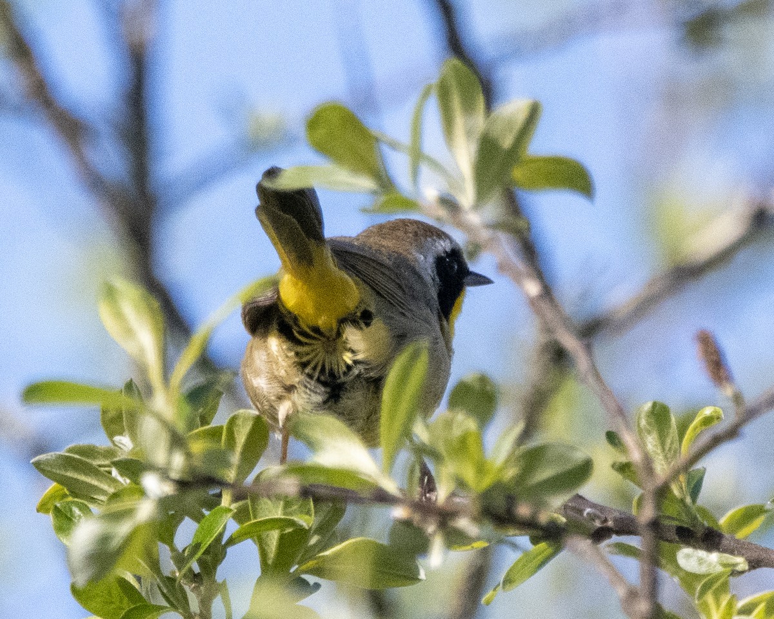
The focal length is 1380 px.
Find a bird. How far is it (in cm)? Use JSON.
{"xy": [348, 313], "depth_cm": 28.5}
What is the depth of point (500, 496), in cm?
17.0
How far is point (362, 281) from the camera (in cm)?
28.9
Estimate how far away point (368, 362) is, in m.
0.29
